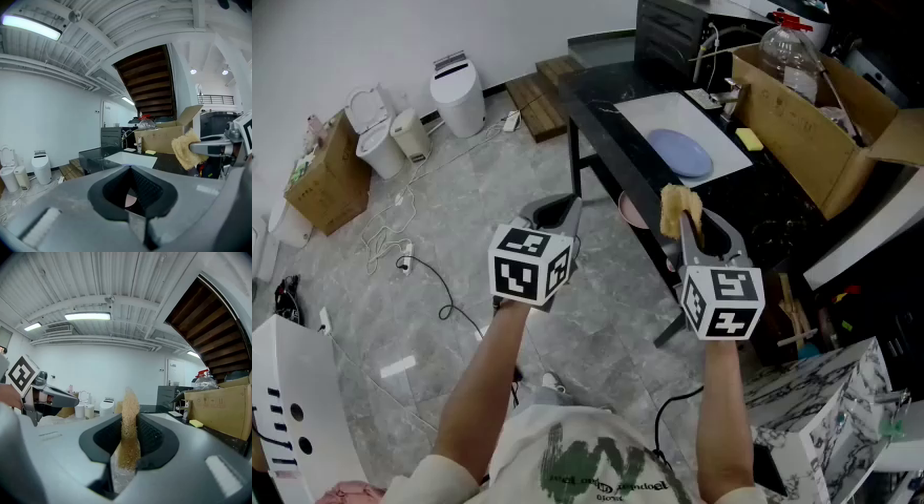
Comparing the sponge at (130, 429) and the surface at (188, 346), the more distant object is the surface at (188, 346).
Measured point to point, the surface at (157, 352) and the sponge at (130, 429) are 3.3 m apart.
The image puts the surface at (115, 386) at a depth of 2.6 m.
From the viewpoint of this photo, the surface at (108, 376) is 2.6 m away.
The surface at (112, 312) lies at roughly 1.5 m from the camera.
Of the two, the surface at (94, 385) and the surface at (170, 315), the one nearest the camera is the surface at (170, 315).
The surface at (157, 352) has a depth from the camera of 2.9 m.
